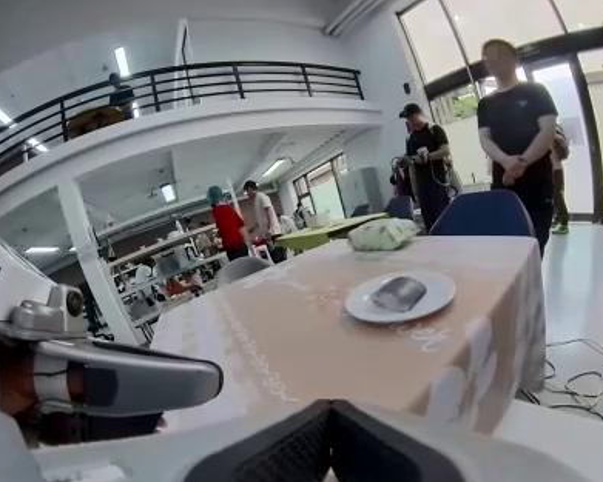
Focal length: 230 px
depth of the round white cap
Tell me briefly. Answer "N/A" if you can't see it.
N/A

